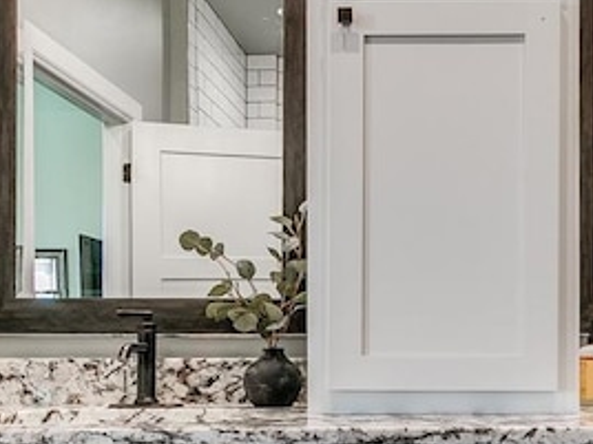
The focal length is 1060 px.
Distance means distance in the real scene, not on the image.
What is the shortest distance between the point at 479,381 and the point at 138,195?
0.86 meters

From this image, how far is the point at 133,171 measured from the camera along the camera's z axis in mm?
2291

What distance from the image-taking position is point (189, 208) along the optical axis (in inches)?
89.5

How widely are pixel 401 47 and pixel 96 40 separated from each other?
0.77m

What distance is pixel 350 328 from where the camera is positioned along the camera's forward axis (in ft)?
6.07

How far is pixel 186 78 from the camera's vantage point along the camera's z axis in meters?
2.28

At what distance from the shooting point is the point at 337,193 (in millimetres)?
1863

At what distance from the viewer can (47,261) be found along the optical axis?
91.5 inches

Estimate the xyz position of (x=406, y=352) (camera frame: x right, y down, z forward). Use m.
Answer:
(0.19, 0.23, 1.84)

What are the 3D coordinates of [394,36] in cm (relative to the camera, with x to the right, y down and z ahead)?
(17, -33, 186)

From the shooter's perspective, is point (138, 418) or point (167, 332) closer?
point (138, 418)

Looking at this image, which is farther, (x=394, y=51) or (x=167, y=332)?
(x=167, y=332)

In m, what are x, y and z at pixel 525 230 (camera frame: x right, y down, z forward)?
(0.40, 0.02, 1.80)

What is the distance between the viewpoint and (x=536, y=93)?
181cm

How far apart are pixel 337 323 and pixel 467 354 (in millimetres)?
233

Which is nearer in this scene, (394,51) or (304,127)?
(394,51)

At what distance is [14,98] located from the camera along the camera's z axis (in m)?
2.33

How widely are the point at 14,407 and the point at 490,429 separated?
1.06 meters

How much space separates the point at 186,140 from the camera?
228cm

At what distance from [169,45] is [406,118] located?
67cm

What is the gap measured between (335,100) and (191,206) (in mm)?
531
